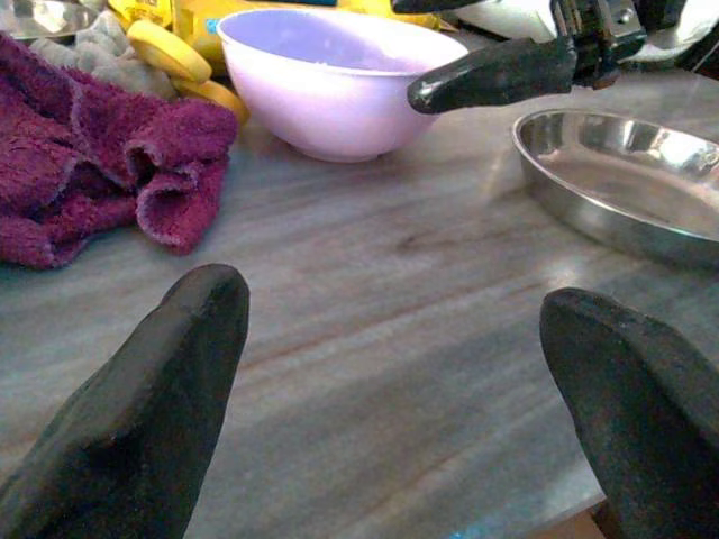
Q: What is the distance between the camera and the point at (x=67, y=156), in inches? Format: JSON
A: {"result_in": 7.0}
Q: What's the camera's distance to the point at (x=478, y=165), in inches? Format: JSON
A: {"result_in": 11.0}
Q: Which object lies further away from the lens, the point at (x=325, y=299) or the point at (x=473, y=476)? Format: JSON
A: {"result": "point at (x=325, y=299)"}
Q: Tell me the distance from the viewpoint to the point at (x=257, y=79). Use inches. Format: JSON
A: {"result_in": 8.6}
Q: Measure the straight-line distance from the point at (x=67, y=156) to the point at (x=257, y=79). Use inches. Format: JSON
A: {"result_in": 3.6}
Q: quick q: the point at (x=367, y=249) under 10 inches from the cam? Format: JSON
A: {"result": true}
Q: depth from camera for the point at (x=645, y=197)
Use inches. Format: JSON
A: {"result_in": 10.4}
